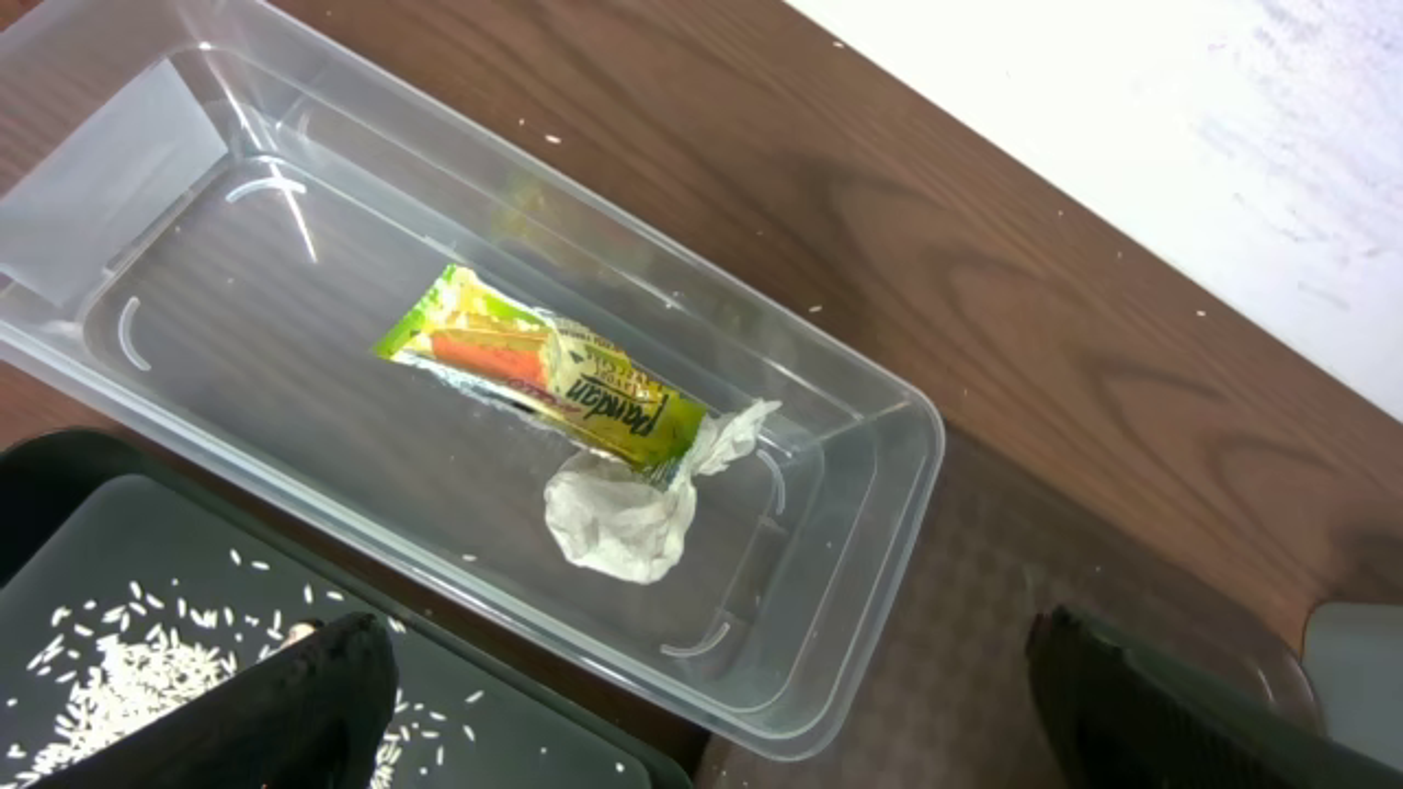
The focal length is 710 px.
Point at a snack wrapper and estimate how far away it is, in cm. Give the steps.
Position in the image: (498, 347)
Edge pixels: (415, 307), (693, 437)
Span in pixels = sqrt((693 - 415)**2 + (437 - 307)**2) = 307 px
Physical span ~ 13.3 cm
Distance = focal length * physical span / span in pixels = 710 * 13.3 / 307 = 30.8 cm
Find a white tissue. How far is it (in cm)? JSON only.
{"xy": [617, 518], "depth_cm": 28.4}
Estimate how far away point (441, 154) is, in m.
0.260
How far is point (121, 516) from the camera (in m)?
0.267
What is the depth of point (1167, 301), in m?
0.446
